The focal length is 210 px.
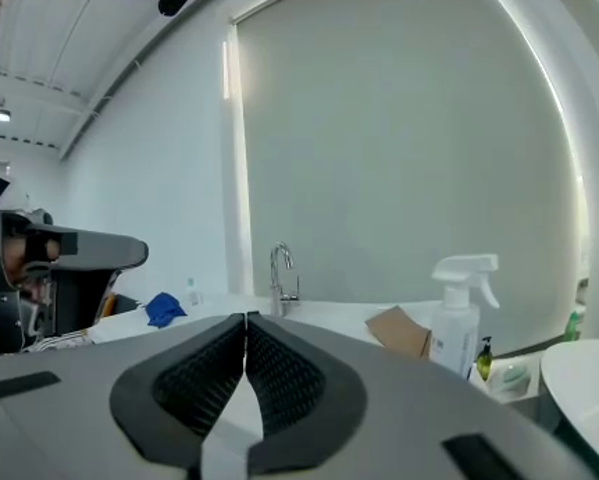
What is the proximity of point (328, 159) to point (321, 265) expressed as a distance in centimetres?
45.7

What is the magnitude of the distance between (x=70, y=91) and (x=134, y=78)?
1178 mm

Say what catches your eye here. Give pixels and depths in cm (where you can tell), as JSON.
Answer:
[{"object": "white sink counter", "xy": [334, 315], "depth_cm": 67.9}, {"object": "large grey panel", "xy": [399, 124], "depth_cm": 77.3}, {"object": "blue cloth", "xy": [166, 308], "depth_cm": 67.0}, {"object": "white spray bottle", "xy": [456, 315]}, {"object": "small dark bottle", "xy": [482, 355]}, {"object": "curved metal tap", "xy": [275, 291], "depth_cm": 71.2}]

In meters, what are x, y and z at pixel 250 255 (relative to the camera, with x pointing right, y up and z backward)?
(-0.240, -0.080, -1.025)

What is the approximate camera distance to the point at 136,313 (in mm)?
647

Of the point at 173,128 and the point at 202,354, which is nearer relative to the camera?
the point at 202,354

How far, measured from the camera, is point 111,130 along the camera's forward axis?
1300 millimetres

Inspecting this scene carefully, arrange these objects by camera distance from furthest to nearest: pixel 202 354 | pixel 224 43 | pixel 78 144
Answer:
pixel 78 144 → pixel 224 43 → pixel 202 354

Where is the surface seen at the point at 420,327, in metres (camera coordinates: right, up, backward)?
(0.328, -0.235, -0.535)

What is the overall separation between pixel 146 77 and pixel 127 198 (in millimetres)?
1074

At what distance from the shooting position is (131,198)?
1158 mm

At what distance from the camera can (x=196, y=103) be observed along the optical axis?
91.3cm

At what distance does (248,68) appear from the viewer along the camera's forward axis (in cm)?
97.0

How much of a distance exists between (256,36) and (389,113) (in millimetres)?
981

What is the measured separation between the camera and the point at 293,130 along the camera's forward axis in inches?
35.98

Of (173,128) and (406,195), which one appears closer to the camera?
(406,195)

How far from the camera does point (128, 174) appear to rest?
116.9 cm

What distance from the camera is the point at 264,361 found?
9.2 centimetres
